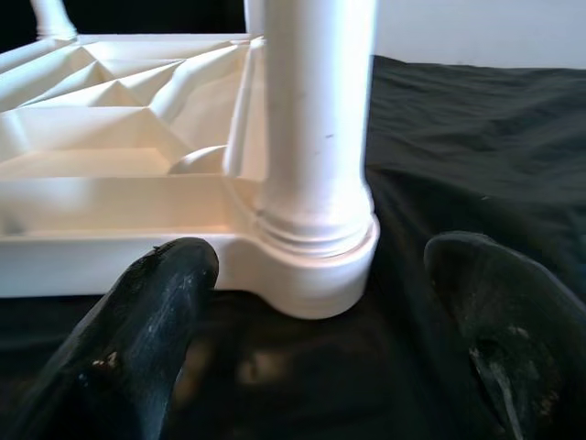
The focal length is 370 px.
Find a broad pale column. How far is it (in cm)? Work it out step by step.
Position in the image: (314, 205)
Edges: (268, 127), (364, 129)
Apparent size = √((364 - 268)² + (129 - 127)²) = 96 px
Real size ≈ 3.3 cm
Distance from the camera = focal length · real size / apparent size = 370 · 3.3 / 96 = 12.7 cm
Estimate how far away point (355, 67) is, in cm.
11.0
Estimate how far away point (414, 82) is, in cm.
50.6
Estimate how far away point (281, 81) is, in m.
0.112
